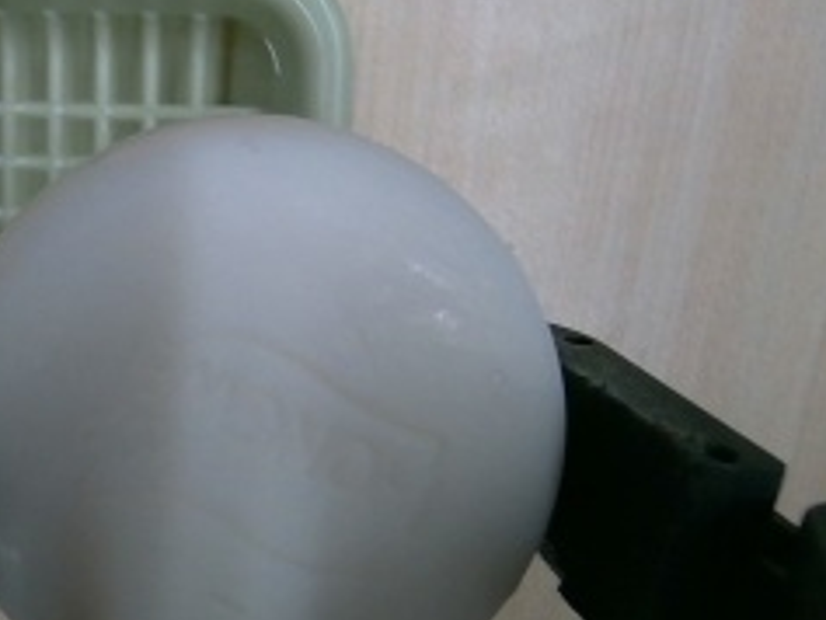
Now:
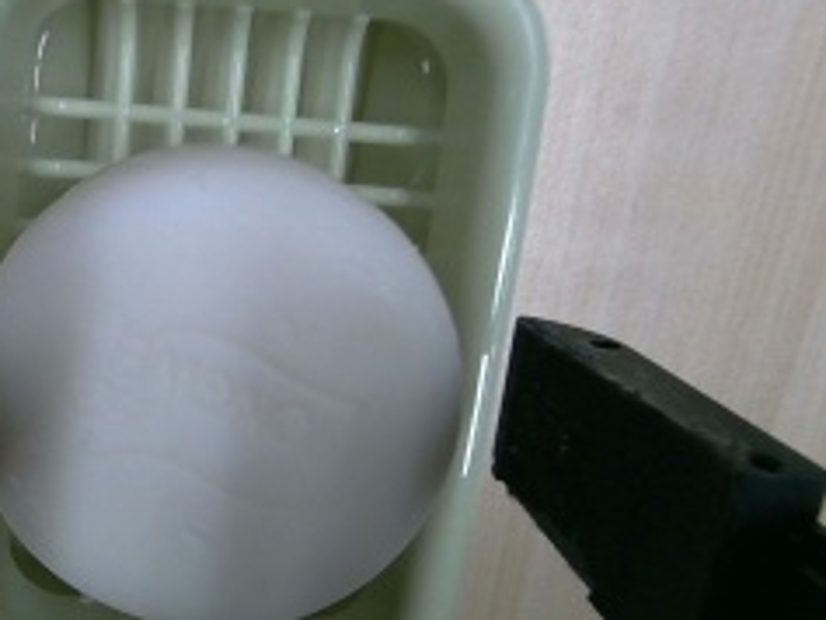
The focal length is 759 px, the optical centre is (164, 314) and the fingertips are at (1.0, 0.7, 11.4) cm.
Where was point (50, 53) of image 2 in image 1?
out of view
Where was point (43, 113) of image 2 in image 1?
out of view
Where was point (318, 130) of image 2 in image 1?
[178, 115]
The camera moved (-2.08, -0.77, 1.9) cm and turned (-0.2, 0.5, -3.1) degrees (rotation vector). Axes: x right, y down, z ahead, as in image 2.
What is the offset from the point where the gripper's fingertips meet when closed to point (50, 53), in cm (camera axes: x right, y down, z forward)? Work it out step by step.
In image 1: out of view, so can't triangulate
Estimated depth ≈ 12.4 cm
Right of the camera = (x - centre x) × depth / focal length = (50 - 164) × 12.4 / 759 = -1.9 cm
Down from the camera = (y - centre y) × depth / focal length = (53 - 314) × 12.4 / 759 = -4.3 cm
From the fingertips = (right, down, depth) - fingertips = (-1.9, -4.3, 12.4) - (1.0, 0.7, 11.4) = (-2.9, -5.0, 1.0) cm
If I closed now, would that point be between the fingertips? no
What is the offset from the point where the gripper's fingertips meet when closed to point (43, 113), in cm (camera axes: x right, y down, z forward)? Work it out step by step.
In image 1: out of view, so can't triangulate
Estimated depth ≈ 12.1 cm
Right of the camera = (x - centre x) × depth / focal length = (43 - 164) × 12.1 / 759 = -1.9 cm
Down from the camera = (y - centre y) × depth / focal length = (113 - 314) × 12.1 / 759 = -3.2 cm
From the fingertips = (right, down, depth) - fingertips = (-1.9, -3.2, 12.1) - (1.0, 0.7, 11.4) = (-2.9, -3.9, 0.7) cm
If I closed now, would that point be between the fingertips? no
